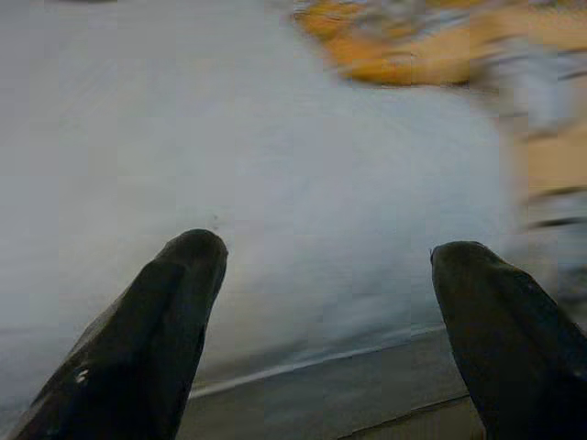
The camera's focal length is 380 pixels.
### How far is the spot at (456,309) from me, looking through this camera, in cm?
roughly 8.9 cm

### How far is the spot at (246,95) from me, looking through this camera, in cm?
roughly 47.8 cm

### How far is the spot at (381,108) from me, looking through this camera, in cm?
roughly 43.8 cm

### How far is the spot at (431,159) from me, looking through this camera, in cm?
roughly 37.1 cm

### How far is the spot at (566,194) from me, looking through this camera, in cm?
roughly 33.9 cm

